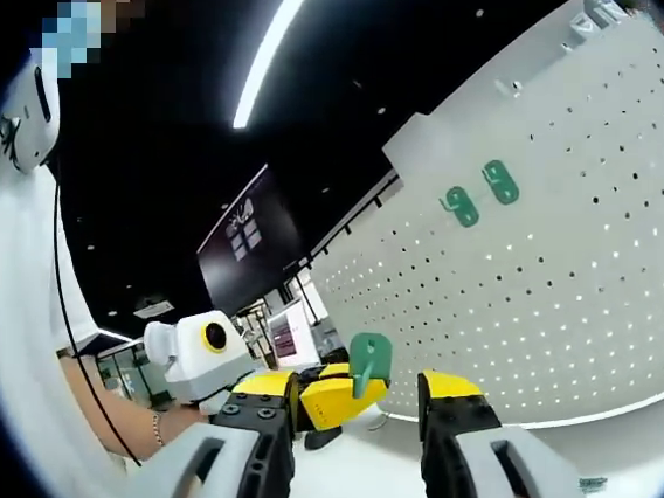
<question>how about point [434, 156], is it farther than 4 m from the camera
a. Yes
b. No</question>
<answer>b. No</answer>
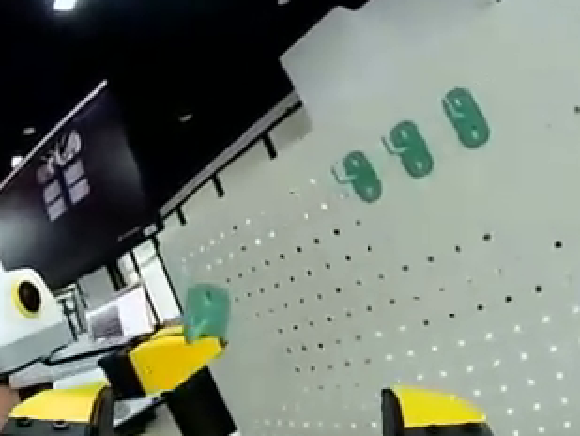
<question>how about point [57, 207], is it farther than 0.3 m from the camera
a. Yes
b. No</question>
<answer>a. Yes</answer>
